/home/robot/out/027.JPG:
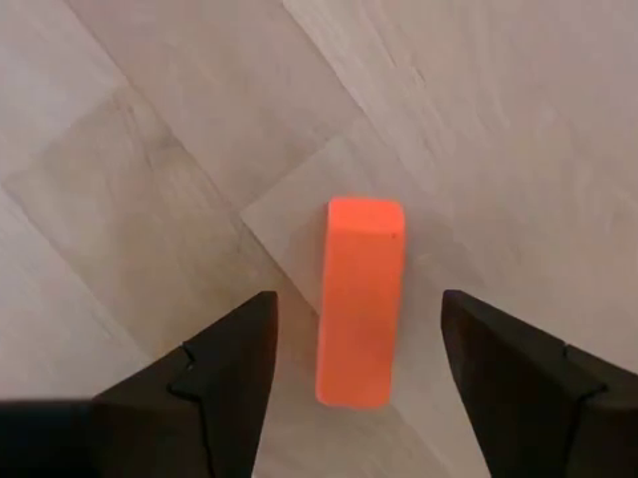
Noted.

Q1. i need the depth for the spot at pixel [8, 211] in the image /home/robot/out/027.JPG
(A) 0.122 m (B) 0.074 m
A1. A

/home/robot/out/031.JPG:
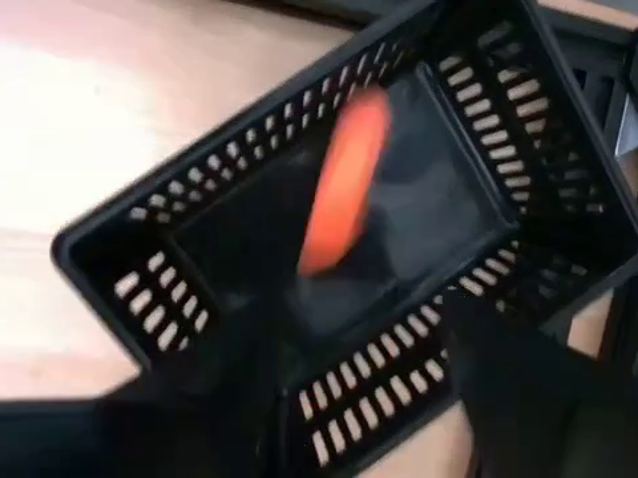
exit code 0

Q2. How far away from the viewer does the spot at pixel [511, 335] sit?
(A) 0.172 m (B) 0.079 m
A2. B

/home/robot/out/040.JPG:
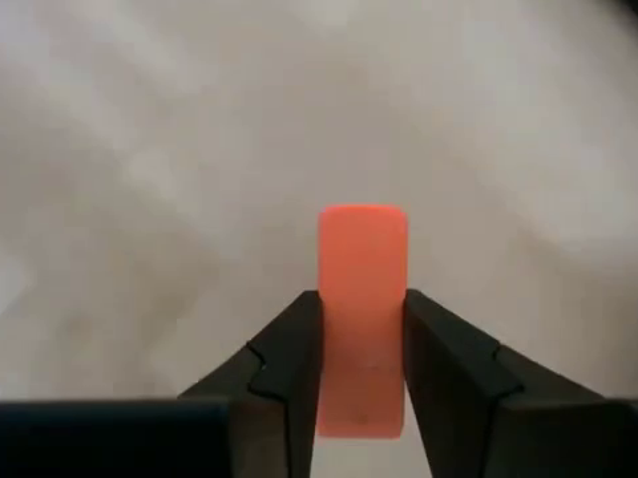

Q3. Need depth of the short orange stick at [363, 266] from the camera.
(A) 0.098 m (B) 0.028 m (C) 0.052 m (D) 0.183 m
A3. A

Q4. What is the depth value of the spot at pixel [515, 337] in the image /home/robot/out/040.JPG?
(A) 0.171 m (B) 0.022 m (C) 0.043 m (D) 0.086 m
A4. A

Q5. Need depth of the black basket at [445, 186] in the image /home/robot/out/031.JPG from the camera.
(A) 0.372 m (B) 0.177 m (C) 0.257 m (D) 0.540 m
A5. B

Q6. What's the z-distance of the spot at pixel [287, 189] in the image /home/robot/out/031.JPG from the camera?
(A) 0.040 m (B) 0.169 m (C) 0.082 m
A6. B

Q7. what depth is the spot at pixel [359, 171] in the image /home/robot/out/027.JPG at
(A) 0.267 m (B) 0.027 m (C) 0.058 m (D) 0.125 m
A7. D

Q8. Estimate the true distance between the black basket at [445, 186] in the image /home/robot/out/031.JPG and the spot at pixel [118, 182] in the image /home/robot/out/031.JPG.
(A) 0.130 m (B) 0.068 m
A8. A

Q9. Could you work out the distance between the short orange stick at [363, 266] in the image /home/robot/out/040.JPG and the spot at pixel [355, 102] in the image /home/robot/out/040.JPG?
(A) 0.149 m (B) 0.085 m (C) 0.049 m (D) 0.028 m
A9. B

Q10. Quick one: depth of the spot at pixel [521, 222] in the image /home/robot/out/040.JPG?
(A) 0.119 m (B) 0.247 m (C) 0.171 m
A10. C

